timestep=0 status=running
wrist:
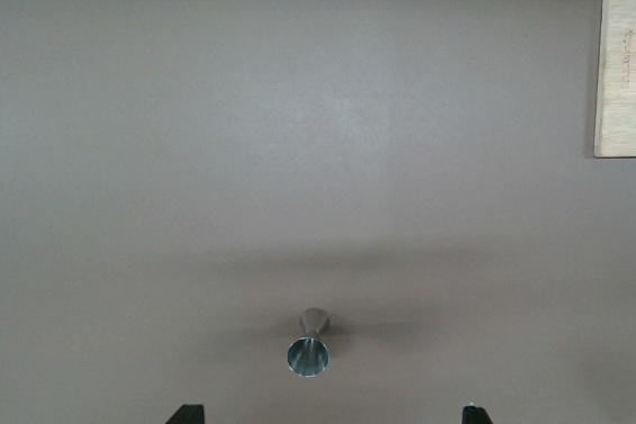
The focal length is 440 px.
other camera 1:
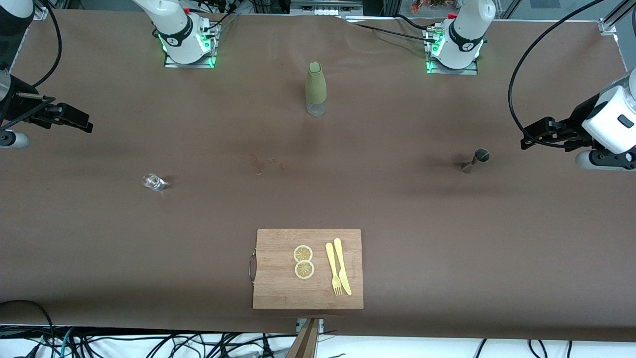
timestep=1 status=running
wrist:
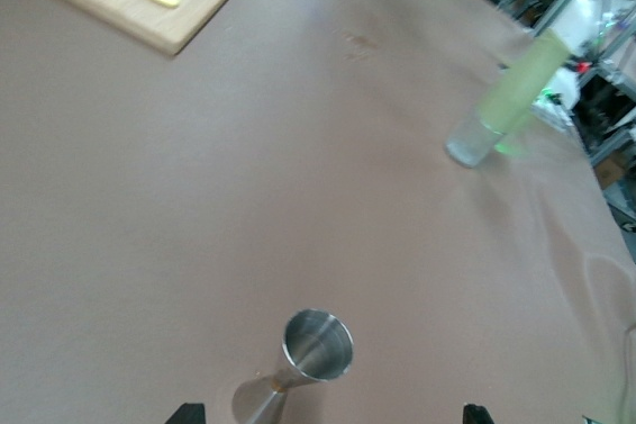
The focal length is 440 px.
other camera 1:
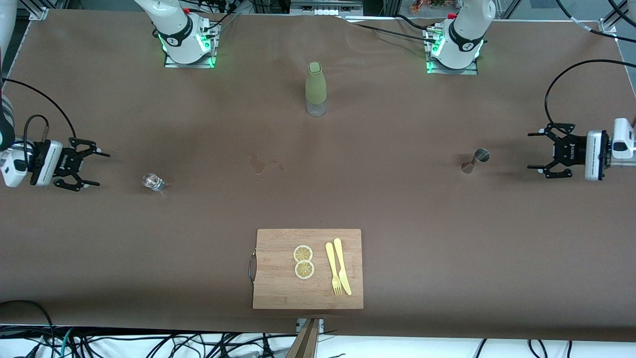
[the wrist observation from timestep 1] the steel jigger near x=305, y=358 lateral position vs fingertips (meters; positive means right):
-0.028
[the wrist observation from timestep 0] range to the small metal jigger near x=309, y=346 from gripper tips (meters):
0.336
